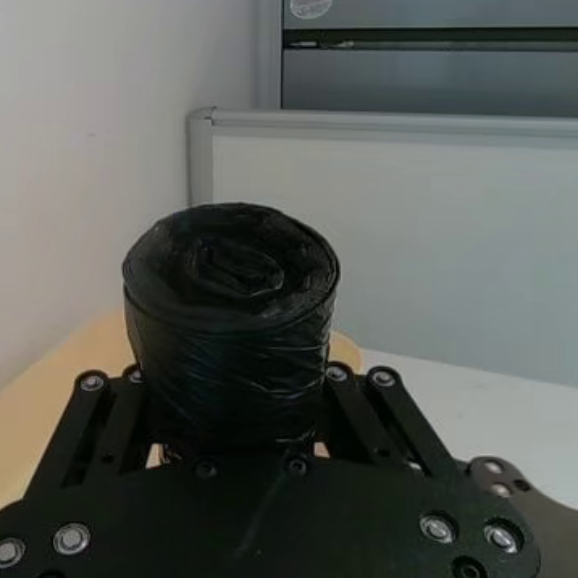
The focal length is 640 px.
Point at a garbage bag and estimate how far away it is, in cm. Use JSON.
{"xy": [230, 312], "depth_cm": 13.4}
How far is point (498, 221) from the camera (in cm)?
75.3
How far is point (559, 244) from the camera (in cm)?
73.8
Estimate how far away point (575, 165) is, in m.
0.703
